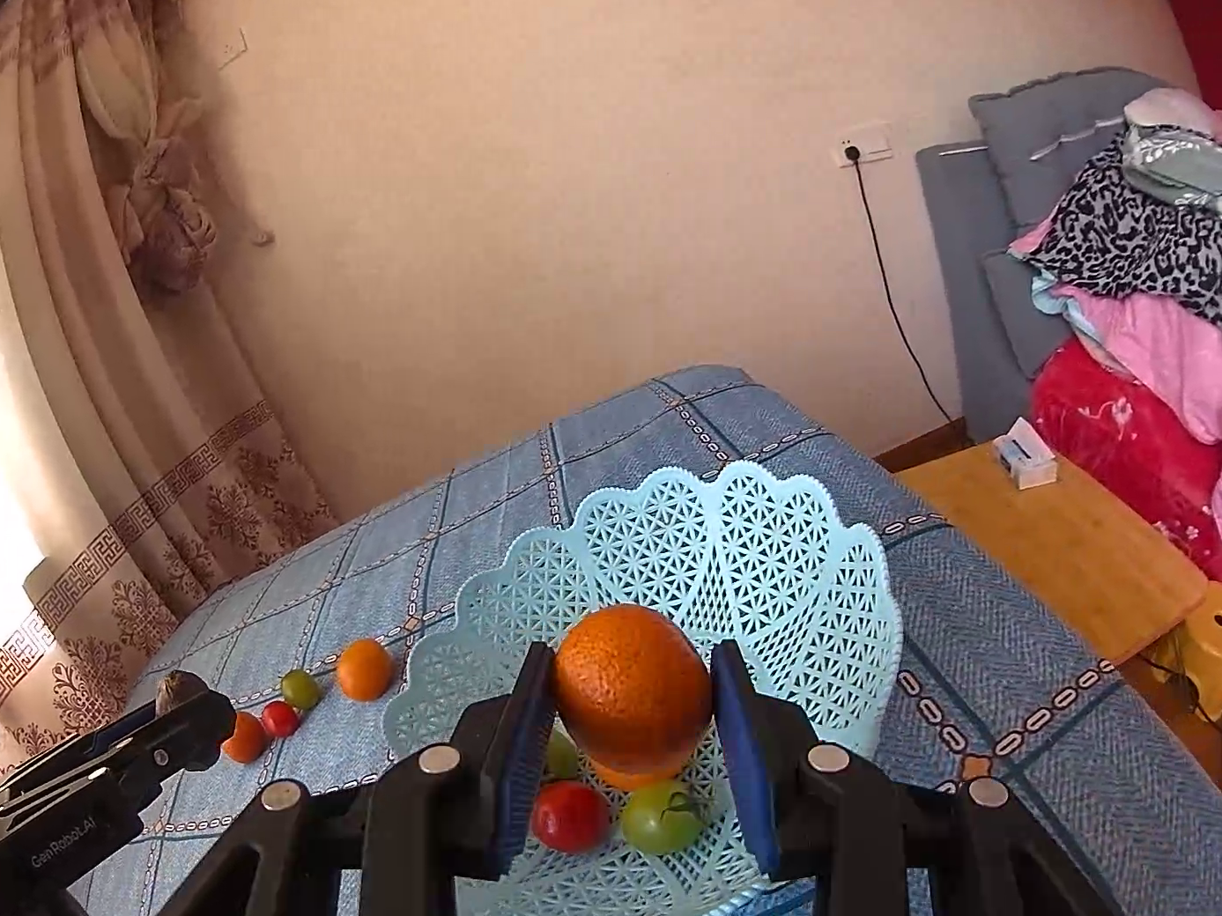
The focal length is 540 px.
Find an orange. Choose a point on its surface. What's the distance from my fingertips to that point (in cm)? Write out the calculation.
Where the fingertips would meet: pixel (638, 667), depth ≈ 12.9 cm
Orange: pixel (631, 686), depth ≈ 10.8 cm
Ahead = object depth − fingertip depth = 10.8 − 12.9 = -2.1 cm
Right of the fingertips ≈ -0.2 cm
Down from the fingertips ≈ -0.2 cm
Total distance = √(ahead² + right² + down²) = √((-2.1)² + (-0.2)² + (-0.2)²) = 2.1 cm
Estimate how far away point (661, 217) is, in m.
1.061
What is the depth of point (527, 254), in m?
1.054
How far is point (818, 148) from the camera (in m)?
1.016
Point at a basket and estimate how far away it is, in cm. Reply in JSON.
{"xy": [816, 607], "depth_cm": 20.2}
